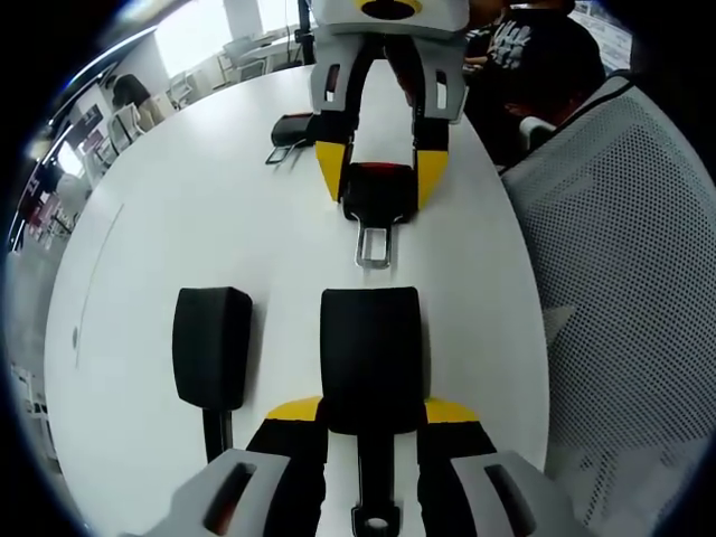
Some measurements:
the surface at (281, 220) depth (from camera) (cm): 16.9
